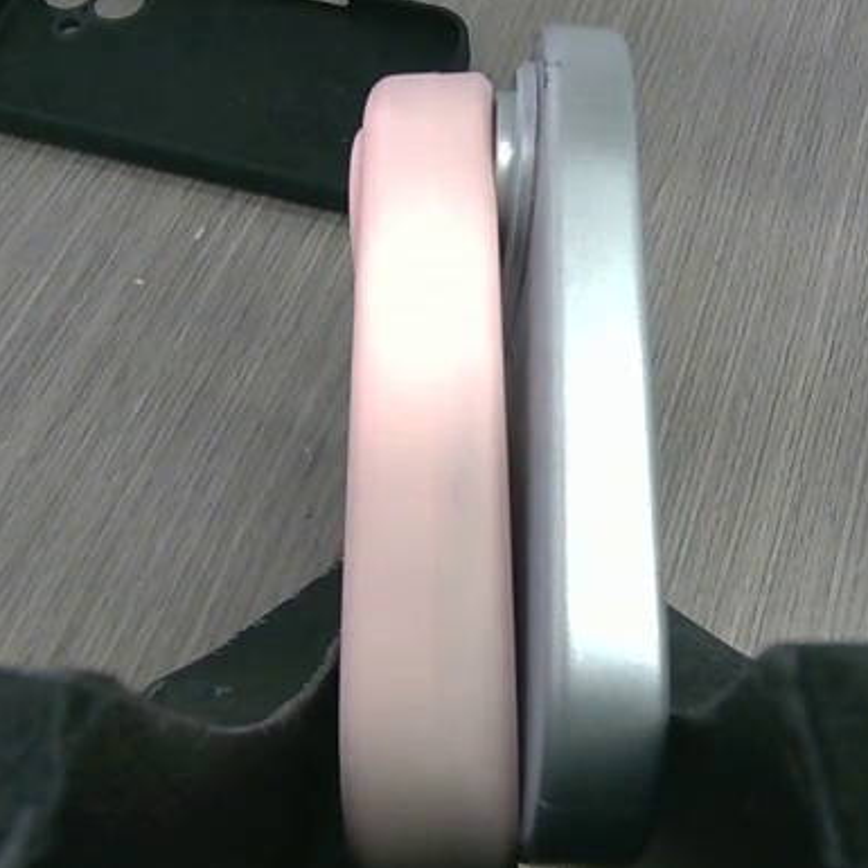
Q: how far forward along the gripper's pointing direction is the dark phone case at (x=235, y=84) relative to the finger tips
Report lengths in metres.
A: 0.168 metres.
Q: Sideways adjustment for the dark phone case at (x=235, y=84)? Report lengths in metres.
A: 0.076 metres left.
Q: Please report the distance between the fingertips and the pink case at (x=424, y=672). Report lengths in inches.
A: 3.3 inches.
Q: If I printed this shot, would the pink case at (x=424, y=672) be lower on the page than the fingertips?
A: Yes.
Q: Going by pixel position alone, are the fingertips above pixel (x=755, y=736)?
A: Yes.
